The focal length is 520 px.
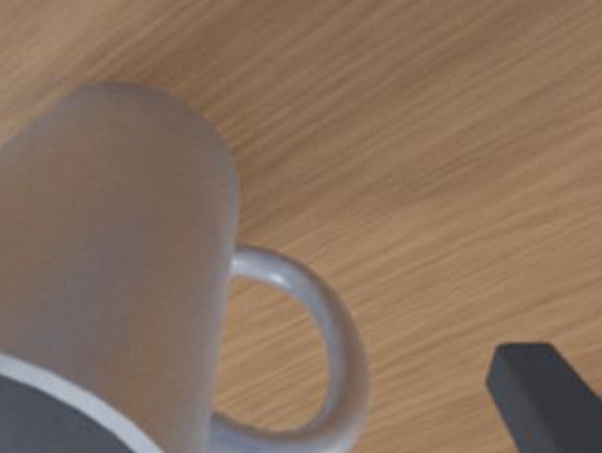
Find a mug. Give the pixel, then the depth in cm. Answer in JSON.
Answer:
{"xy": [69, 313], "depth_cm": 6.4}

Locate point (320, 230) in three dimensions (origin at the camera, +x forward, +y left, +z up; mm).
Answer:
(178, -6, -2)

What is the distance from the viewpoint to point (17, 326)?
5.8 centimetres

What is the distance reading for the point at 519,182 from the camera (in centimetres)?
17.4

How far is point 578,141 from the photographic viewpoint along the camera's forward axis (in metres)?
0.168

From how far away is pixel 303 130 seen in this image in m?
0.162

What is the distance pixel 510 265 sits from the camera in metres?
0.188

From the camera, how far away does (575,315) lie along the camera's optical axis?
0.656 feet

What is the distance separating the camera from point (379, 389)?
214 mm

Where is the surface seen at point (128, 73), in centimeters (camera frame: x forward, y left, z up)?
(15.2, 5.0, 4.4)

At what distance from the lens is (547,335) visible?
20.4 centimetres
